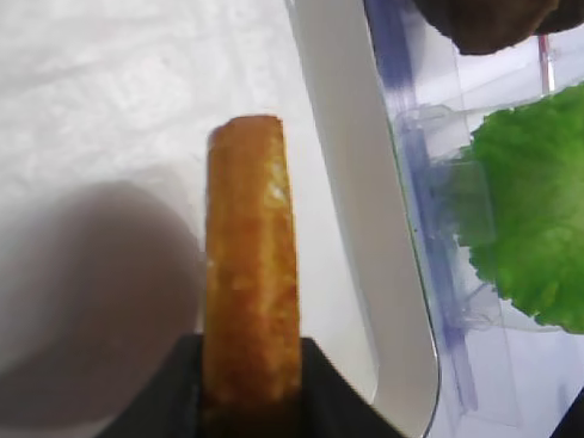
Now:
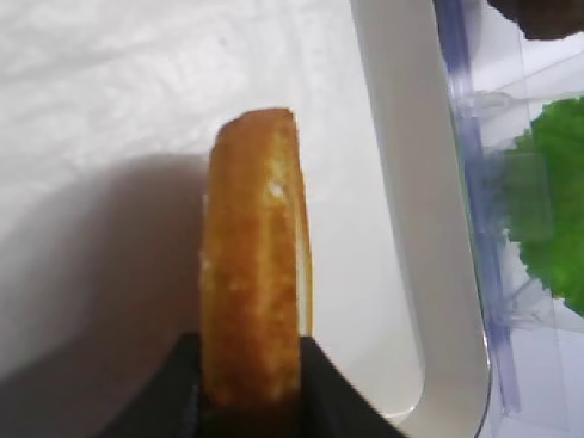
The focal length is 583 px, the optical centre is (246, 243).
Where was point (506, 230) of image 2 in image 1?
[456, 236]
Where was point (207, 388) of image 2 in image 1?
on the gripper
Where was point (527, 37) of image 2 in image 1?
[461, 53]
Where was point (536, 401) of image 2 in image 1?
[492, 399]
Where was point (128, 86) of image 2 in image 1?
[74, 104]
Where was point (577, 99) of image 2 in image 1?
[511, 110]
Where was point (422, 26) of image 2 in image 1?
[358, 45]
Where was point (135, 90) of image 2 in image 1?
[81, 107]
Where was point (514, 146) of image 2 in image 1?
[460, 155]
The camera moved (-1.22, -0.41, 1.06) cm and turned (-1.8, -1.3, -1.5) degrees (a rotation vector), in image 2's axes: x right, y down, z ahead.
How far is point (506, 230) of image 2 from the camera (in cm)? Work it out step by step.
Match in image 1: (456, 236)
Lens distortion: small
With the camera's turn undone = (456, 236) rotated by (1.8, 1.3, 1.5) degrees = (472, 223)
Parallax in x = 472 - 506 = -34 px
Pixels from centre = 472 - 246 = 226 px
Depth = (focal length * move right - pixels from centre * move ahead) / parallax = (583 * (-1.22) - 226 * 1.06) / (-34) = (-711.26 - 239.56) / (-34) = -950.82 / (-34) = 28.0 cm
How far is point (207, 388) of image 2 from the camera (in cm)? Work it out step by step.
Match in image 1: it moves with the camera, so can't triangulate
Estimated depth ≈ 9.5 cm
